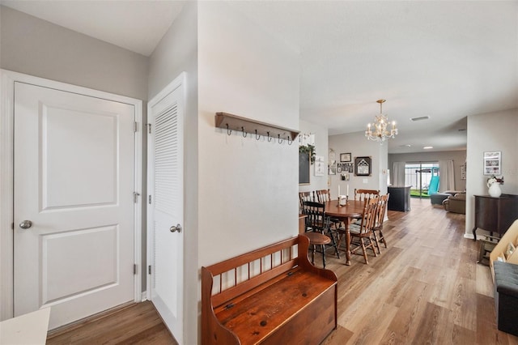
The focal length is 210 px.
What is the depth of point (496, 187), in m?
3.838
